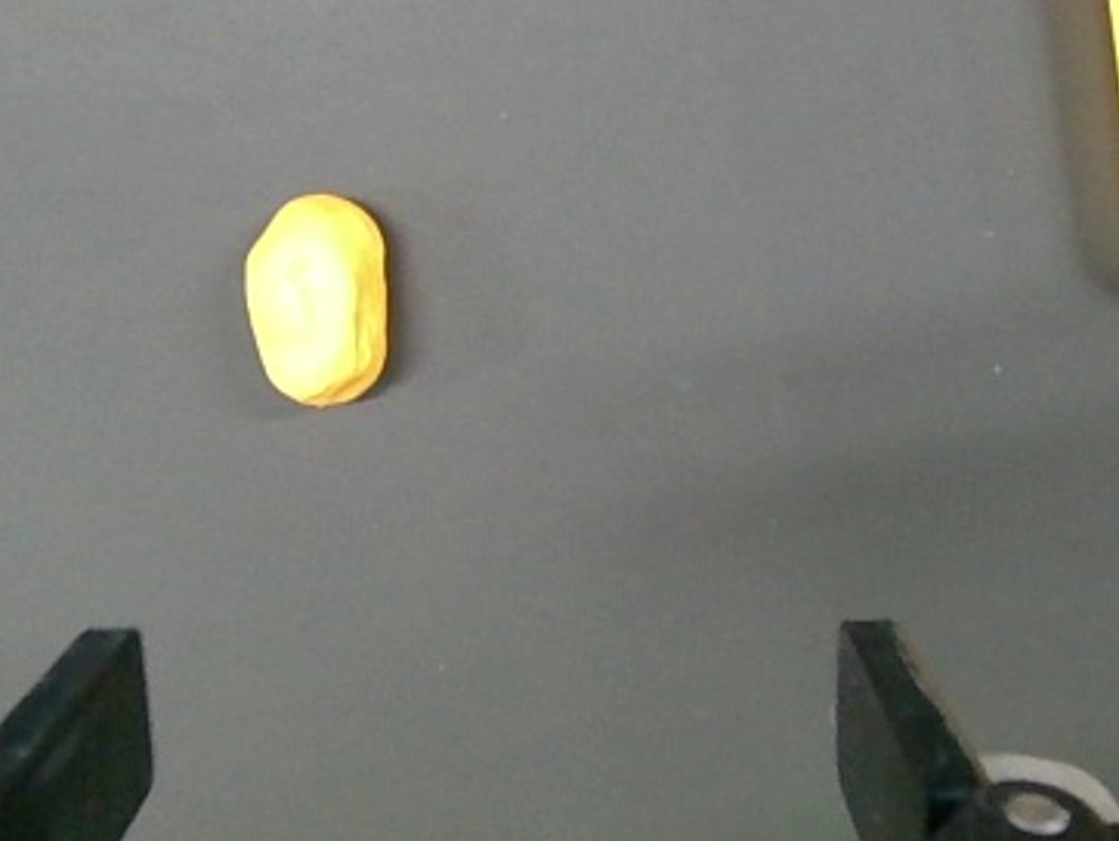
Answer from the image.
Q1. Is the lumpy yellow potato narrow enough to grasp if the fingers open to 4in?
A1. yes

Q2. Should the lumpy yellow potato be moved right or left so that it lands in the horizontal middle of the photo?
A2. right

